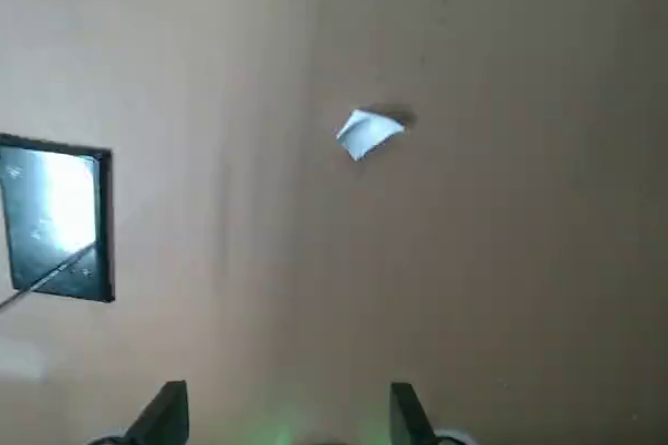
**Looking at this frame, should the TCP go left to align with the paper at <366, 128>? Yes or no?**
No

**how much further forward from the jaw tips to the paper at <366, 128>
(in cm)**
Approximately 36.2 cm

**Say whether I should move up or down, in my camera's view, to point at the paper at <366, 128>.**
Up

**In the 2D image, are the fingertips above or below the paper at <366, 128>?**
Below

